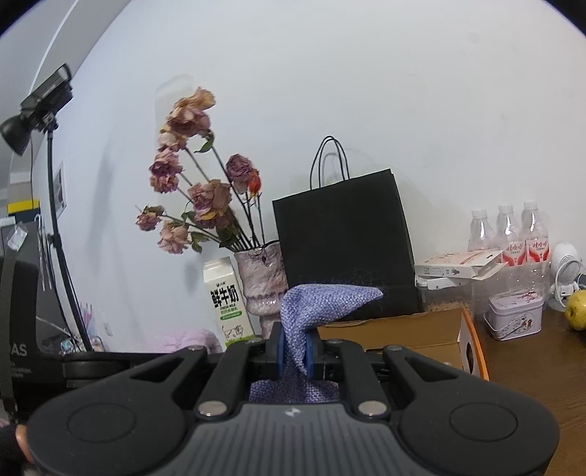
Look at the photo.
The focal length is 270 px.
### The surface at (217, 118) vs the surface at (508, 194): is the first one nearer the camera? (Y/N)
N

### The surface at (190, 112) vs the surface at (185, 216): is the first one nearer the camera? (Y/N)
Y

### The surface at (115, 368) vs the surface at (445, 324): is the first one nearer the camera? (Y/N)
Y

